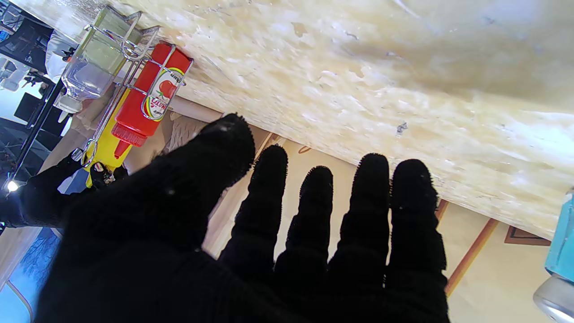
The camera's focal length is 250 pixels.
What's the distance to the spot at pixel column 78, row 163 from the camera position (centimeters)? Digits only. 33
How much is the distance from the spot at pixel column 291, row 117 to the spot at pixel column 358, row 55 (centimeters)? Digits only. 22
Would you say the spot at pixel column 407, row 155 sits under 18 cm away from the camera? no
